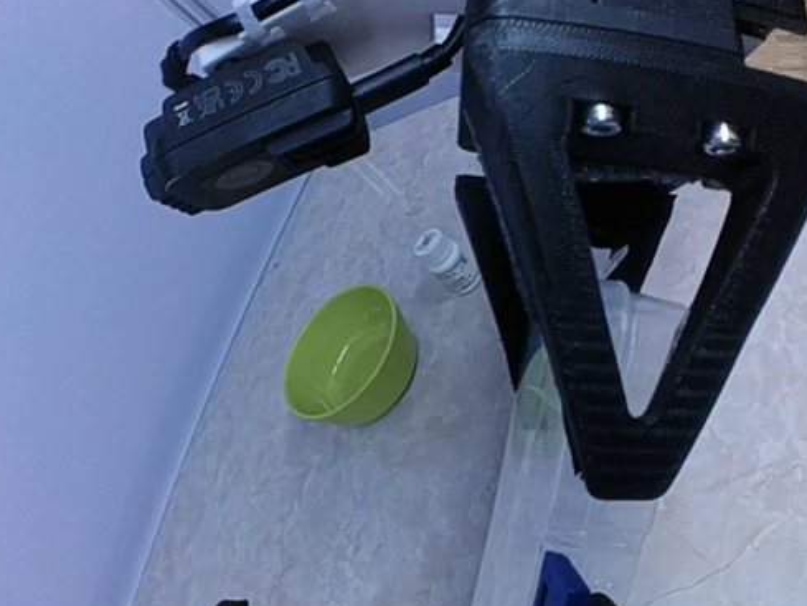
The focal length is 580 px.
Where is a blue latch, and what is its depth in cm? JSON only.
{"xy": [561, 600], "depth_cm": 9.1}
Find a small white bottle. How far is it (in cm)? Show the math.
Pixel: (441, 253)
Edge pixels: (421, 235), (474, 287)
Apparent span = sqrt((474 - 421)^2 + (287 - 235)^2) = 74 px
Actual span: about 5.6 cm
Distance = focal length * actual span / apparent span = 580 * 5.6 / 74 = 43.9 cm
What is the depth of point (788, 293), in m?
0.274
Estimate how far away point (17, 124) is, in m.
0.505
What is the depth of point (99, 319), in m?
0.573
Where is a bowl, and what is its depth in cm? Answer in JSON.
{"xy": [353, 362], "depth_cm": 47.1}
